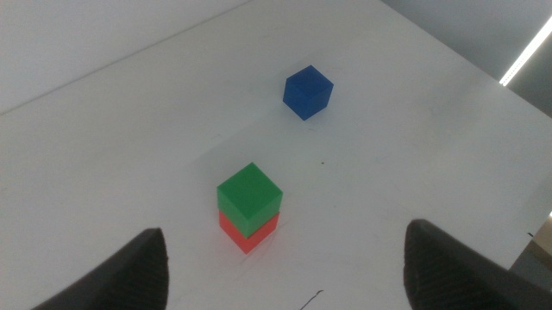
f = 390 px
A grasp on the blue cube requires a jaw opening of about 7.1 cm.
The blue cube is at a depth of 57.1 cm.
